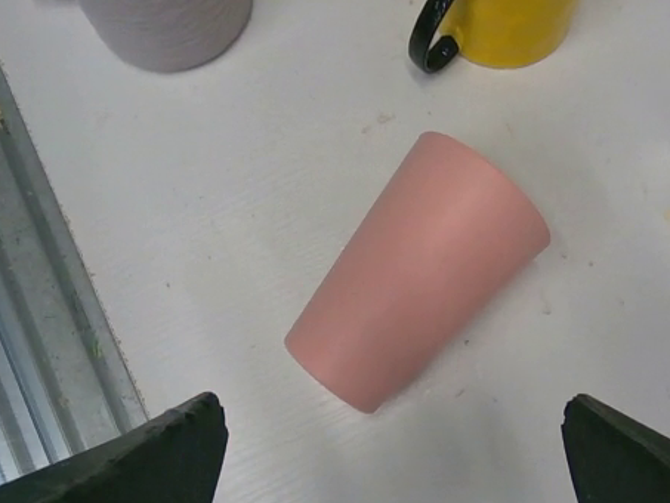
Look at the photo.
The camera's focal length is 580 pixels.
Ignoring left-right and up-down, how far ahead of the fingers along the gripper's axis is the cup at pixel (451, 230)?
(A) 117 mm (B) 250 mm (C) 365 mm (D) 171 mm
(A)
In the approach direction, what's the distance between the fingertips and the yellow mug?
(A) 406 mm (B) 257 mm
(B)
